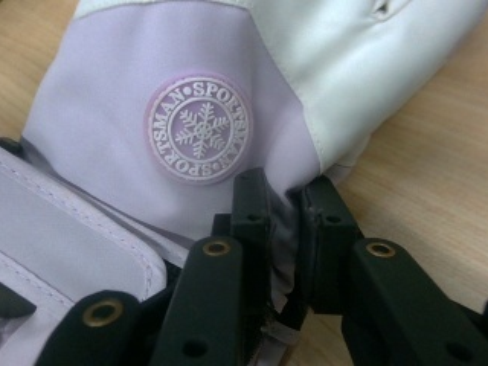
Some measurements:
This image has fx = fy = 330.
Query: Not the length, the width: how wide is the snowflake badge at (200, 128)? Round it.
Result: around 0.03 m
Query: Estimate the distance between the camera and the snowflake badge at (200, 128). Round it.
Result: around 0.09 m
